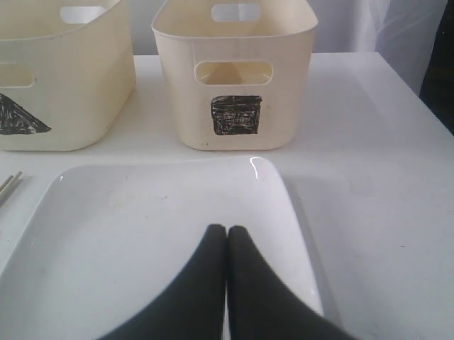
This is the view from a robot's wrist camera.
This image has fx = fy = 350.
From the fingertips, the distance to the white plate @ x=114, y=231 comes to 25.3 cm.
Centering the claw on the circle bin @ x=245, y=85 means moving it 2.4 cm right and 1.2 cm up.
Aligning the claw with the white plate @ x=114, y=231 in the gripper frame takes 10.6 cm left and 11.9 cm down.
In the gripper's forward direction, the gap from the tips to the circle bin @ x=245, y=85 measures 26.8 cm.
